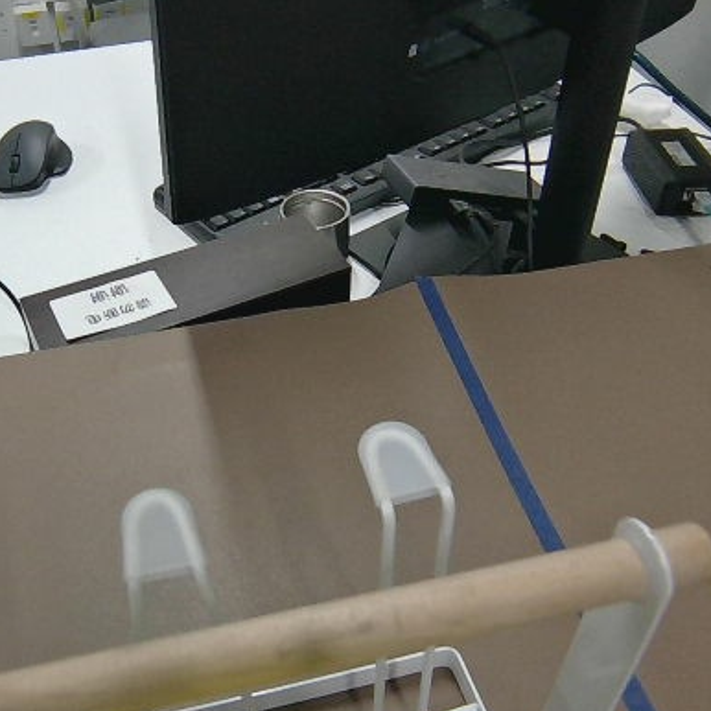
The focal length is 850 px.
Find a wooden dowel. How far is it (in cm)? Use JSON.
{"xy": [74, 693], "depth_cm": 17.4}
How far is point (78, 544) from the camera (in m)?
0.410
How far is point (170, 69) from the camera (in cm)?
46.4
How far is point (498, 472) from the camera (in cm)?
42.4
